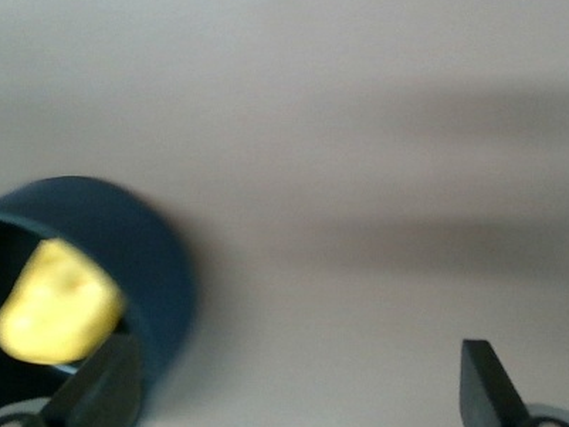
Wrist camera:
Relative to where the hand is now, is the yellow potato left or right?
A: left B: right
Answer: A: left
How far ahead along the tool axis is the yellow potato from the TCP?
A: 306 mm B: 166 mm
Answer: B: 166 mm
